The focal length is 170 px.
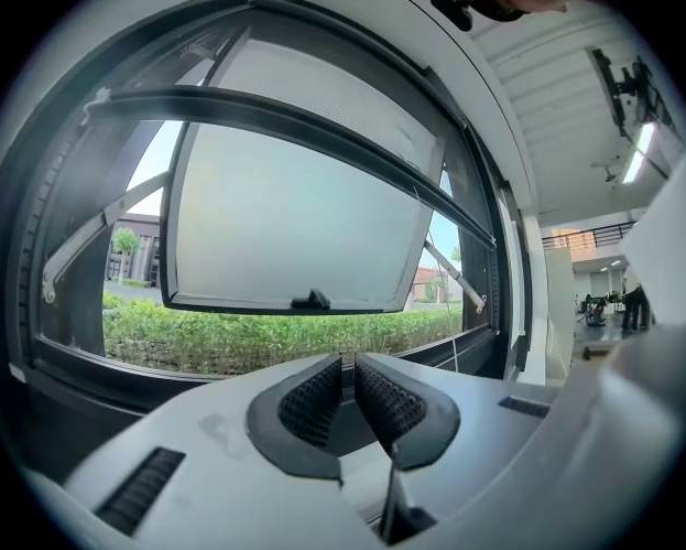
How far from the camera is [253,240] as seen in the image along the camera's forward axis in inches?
15.12

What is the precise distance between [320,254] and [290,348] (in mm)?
792

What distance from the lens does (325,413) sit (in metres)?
0.078

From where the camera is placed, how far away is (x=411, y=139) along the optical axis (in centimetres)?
48.9

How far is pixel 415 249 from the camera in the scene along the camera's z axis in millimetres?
614

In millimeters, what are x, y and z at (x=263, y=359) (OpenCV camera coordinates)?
(-503, 540, 936)

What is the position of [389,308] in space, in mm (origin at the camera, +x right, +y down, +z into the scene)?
(181, 130, 633)

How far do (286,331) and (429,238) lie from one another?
0.948m

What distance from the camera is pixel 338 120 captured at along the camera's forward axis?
0.372 meters

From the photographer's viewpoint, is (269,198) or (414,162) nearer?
(269,198)

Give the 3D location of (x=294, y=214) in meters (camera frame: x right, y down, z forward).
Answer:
(-0.127, -0.158, 0.411)

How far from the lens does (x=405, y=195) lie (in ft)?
1.803

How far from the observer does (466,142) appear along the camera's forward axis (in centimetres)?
43.4

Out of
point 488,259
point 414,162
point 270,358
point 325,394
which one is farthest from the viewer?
point 270,358

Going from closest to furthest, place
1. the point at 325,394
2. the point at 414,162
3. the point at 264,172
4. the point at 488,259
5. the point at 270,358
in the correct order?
the point at 325,394 < the point at 264,172 < the point at 488,259 < the point at 414,162 < the point at 270,358

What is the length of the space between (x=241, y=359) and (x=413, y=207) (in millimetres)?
1237

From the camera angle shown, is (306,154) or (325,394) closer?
(325,394)

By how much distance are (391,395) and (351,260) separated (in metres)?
0.470

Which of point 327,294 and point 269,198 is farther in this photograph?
point 327,294

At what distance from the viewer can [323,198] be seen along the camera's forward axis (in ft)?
1.414

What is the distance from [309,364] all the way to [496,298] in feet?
1.740

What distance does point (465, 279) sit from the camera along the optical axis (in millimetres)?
471

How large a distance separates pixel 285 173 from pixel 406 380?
0.462 m
